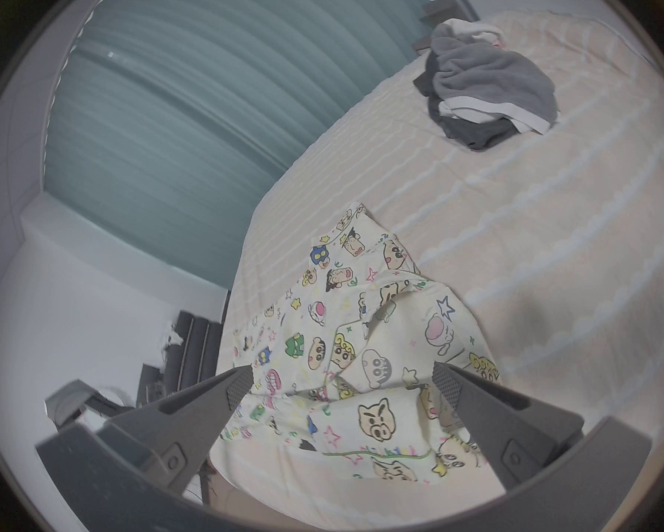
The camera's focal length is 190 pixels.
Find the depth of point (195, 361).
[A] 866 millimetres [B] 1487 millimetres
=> B
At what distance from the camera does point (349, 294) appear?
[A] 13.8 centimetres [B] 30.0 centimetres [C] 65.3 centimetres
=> B
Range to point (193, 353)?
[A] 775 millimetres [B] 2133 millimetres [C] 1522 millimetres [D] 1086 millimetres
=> C
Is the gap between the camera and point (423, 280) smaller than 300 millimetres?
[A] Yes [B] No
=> A
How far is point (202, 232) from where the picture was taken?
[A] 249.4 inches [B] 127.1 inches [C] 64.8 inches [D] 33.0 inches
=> C
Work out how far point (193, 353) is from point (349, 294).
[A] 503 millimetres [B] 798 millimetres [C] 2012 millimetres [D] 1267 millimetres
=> C
